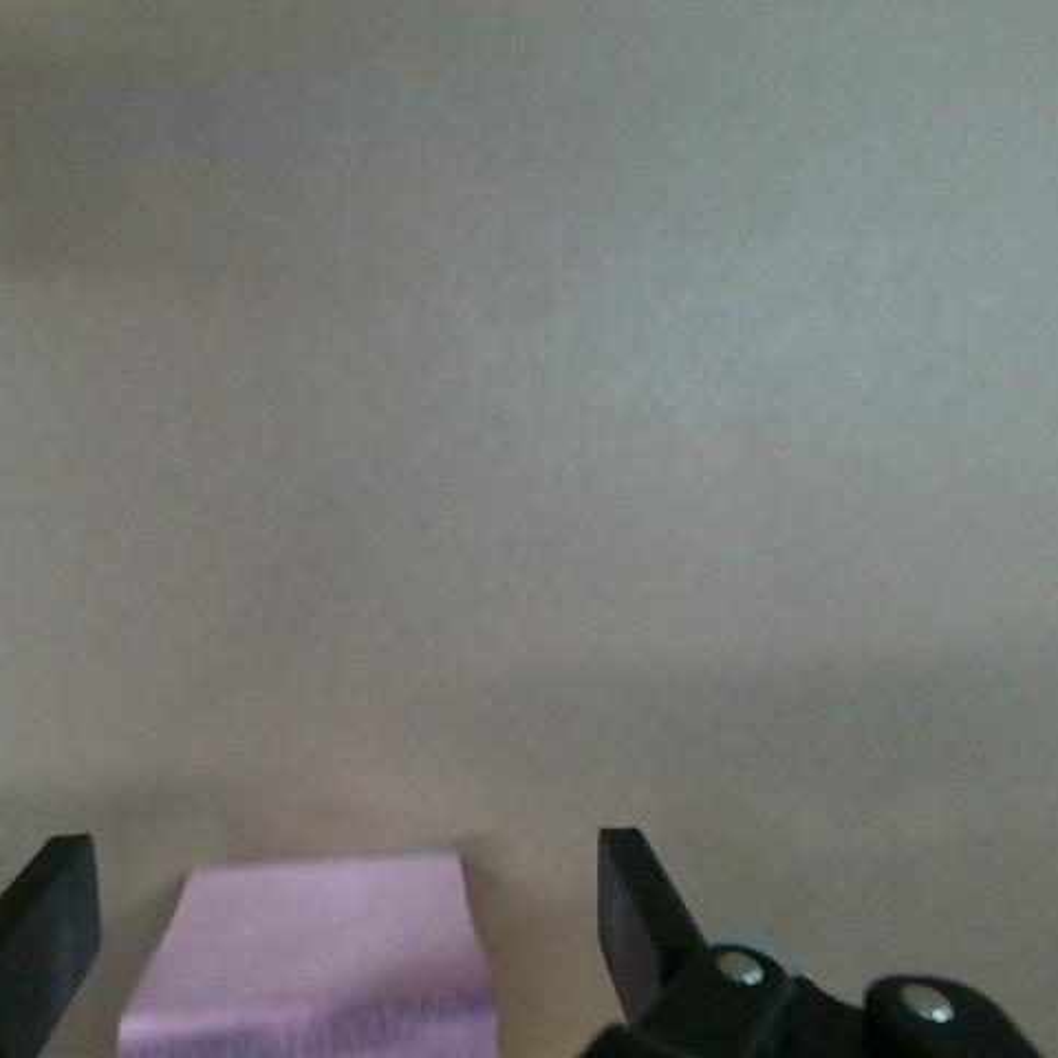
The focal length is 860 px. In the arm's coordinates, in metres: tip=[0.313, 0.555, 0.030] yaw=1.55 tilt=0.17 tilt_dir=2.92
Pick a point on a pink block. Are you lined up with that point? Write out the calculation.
Pink block: at (318, 951)
Spot straight below the gripper: (356, 799)
Error right in the image ~ -0.007 m
Error up in the image ~ -0.019 m
Image right, in the arm's axes = (cos(yaw), sin(yaw)) = (cos(1.55), sin(1.55)) = (0.021, 1.000)
Image up, in the arm's axes = (-sin(yaw), cos(yaw)) = (-1.000, 0.021)
Move = error right * image right + error up * image up = -0.007 * (0.021, 1.000) + (-0.019) * (-1.000, 0.021) = (0.019, -0.007) m
Target = tip + move = (0.313, 0.555) + (0.019, -0.007) = (0.332, 0.548) m
Length of the move = sqrt(0.019**2 + (-0.007)**2) = 0.02025 m
Lined up (within 0.02 m)? 0.02025 >= 0.02, so no
